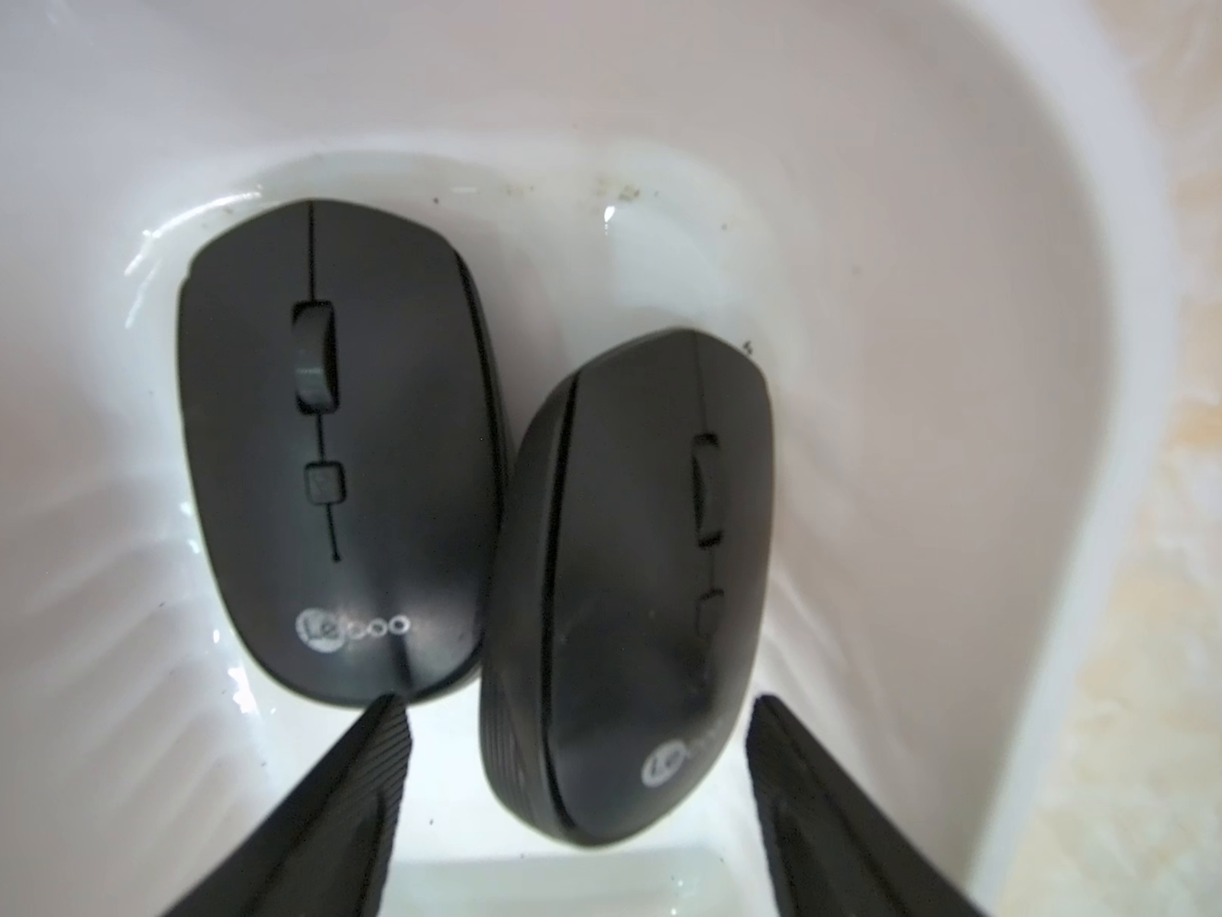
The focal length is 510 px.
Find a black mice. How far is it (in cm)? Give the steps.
Pixel: (338, 390)
Opposite edges: (191, 472), (503, 431)
Apparent size = √((503 - 191)² + (472 - 431)²) = 315 px
Real size ≈ 5.1 cm
Depth = focal length · real size / apparent size = 510 · 5.1 / 315 = 8.3 cm
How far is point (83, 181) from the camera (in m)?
0.080
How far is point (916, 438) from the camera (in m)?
0.072
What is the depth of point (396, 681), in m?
0.095
